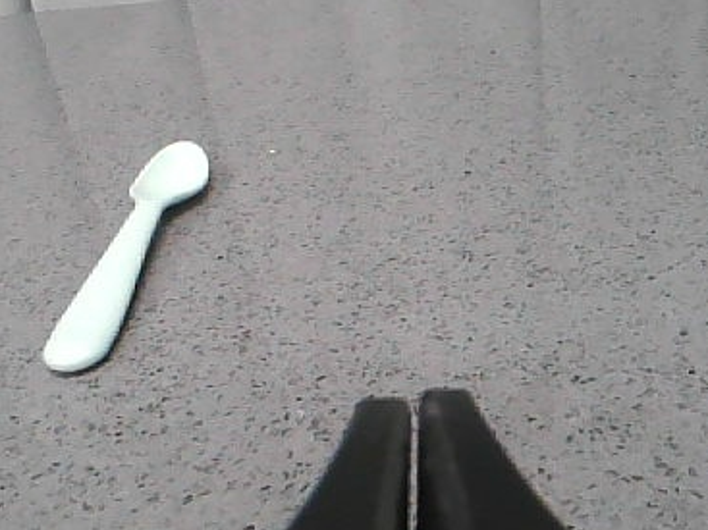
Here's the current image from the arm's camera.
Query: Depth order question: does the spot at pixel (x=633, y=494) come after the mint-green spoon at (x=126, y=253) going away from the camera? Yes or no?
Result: no
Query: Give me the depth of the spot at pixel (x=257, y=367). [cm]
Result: About 31.0 cm from the camera.
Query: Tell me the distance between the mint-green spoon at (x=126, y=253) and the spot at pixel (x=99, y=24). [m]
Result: About 0.384 m, straight-line.
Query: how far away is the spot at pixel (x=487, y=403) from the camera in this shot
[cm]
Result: The spot at pixel (x=487, y=403) sits about 27.9 cm away.
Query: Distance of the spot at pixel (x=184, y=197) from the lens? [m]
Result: 0.412 m.
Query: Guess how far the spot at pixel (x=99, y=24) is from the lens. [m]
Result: Roughly 0.698 m from the viewpoint.
